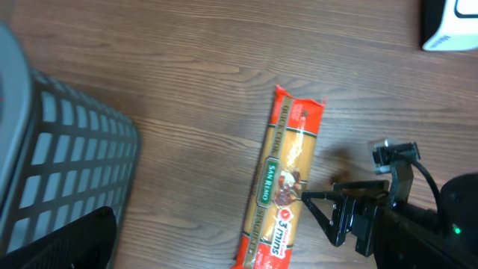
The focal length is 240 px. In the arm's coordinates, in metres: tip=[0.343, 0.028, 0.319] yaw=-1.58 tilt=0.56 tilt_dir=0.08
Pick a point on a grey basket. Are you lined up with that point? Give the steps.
Grey basket: at (70, 140)
Spot straight below the gripper: (249, 173)
Error right in the picture ≈ -0.172 m
Error up in the picture ≈ 0.040 m
Picture right, in the arm's axes = (cos(yaw), sin(yaw)) = (cos(-1.58), sin(-1.58)) = (-0.009, -1.000)
Picture up, in the arm's axes = (-sin(yaw), cos(yaw)) = (1.000, -0.009)
Move = error right × picture right + error up × picture up = -0.172 × (-0.009, -1.000) + 0.040 × (1.000, -0.009) = (0.042, 0.172) m
New position = tip + move = (0.343, 0.028) + (0.042, 0.172) = (0.385, 0.200) m
Distance to move = √(0.042² + 0.172²) = 0.177 m
Lined up (within 0.02 m)? 0.177 ≥ 0.02, so no
